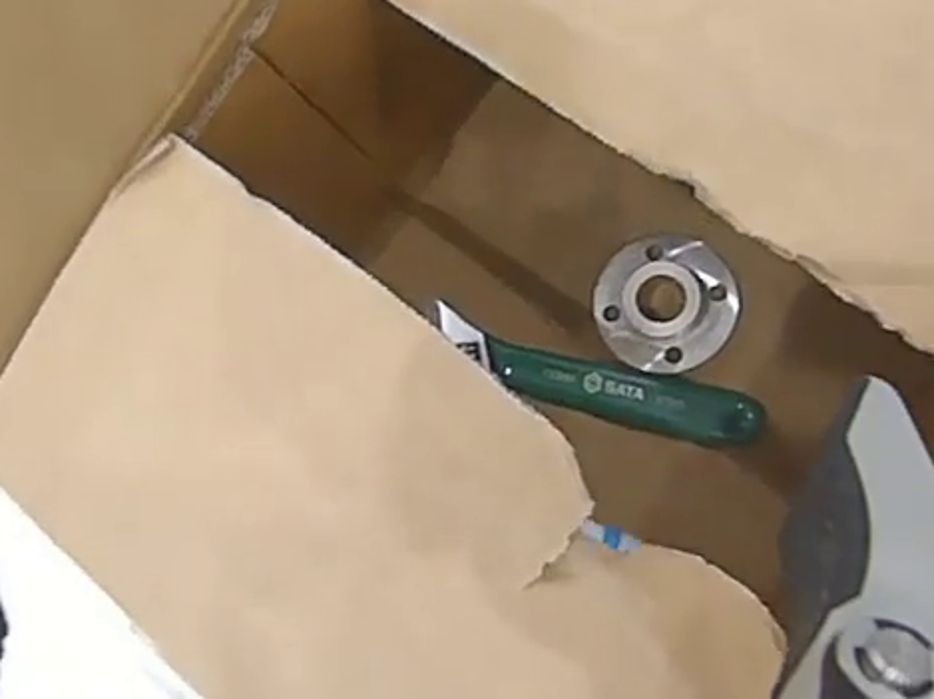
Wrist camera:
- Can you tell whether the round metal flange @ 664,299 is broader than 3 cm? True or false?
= True
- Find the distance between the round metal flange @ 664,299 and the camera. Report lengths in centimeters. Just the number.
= 38.5
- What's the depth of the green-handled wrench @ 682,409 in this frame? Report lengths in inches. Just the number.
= 14.4
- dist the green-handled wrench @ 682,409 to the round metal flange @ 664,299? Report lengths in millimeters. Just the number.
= 47
